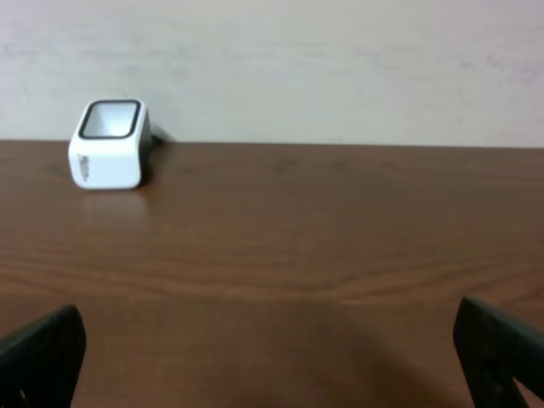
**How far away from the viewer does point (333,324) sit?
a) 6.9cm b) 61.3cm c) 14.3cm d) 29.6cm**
d)

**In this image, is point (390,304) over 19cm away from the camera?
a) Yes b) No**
a)

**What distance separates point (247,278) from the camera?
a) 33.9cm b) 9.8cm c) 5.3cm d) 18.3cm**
a)

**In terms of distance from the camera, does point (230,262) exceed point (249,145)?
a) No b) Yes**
a)

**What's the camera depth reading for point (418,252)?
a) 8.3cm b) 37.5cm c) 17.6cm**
b)

